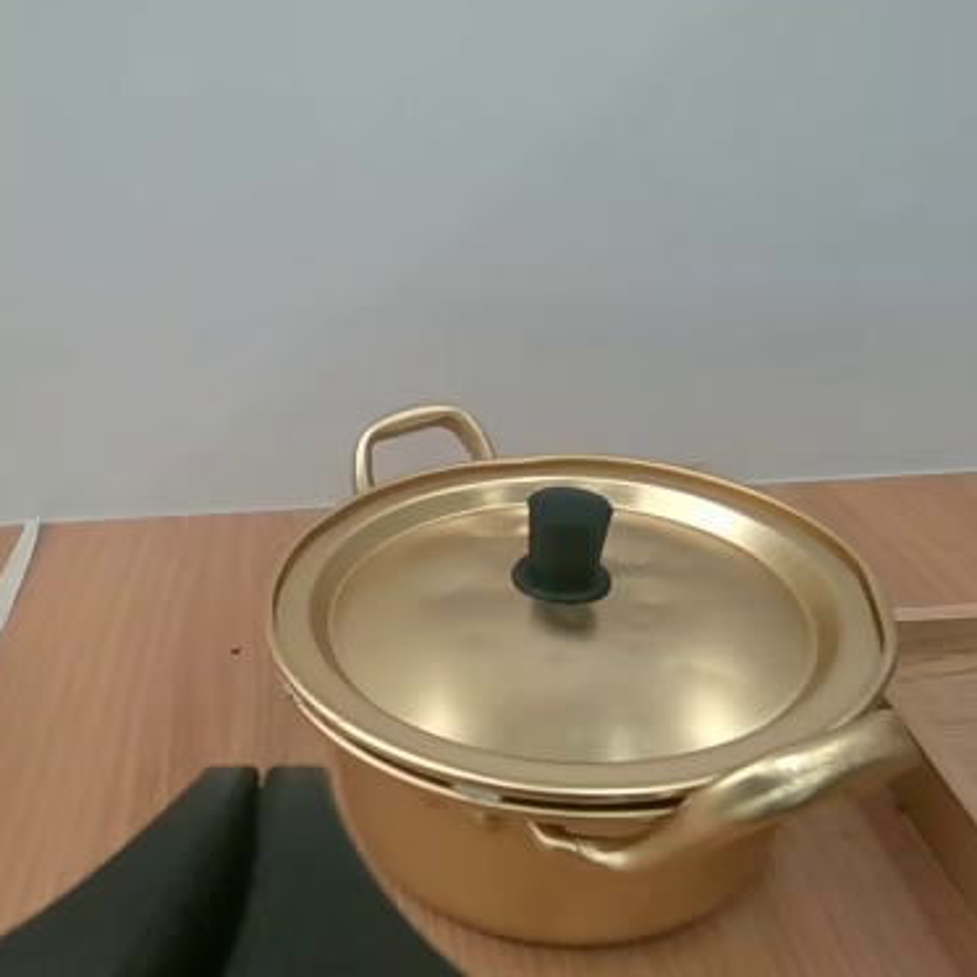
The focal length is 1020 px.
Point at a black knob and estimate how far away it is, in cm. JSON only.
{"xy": [564, 546], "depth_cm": 27.3}
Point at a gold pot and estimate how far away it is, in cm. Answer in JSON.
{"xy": [593, 718], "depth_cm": 24.4}
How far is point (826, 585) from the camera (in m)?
0.285
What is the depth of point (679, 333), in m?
0.465
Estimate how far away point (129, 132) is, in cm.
41.3
